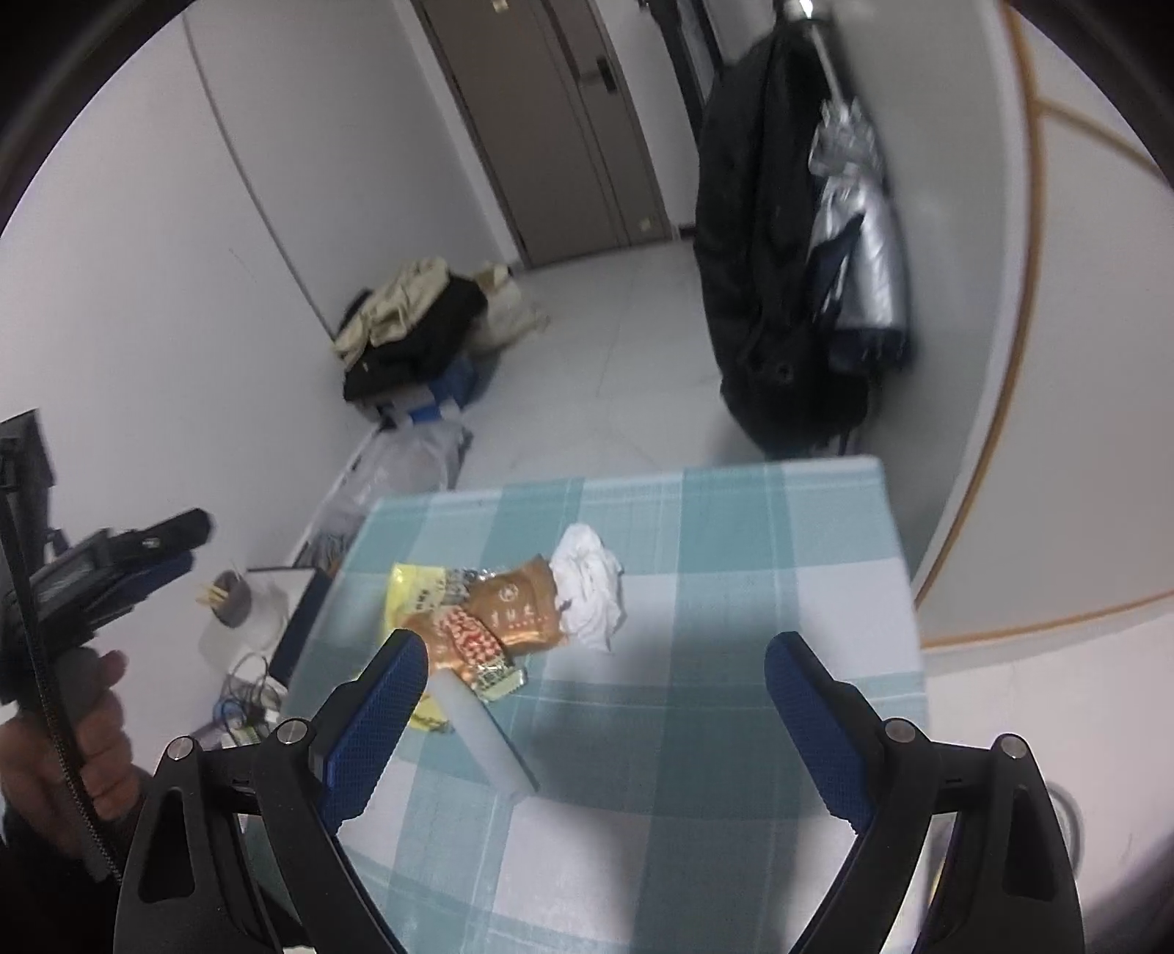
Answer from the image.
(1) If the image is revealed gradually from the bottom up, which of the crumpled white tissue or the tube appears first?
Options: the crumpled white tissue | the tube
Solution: the tube
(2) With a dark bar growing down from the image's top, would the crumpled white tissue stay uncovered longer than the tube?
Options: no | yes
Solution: no
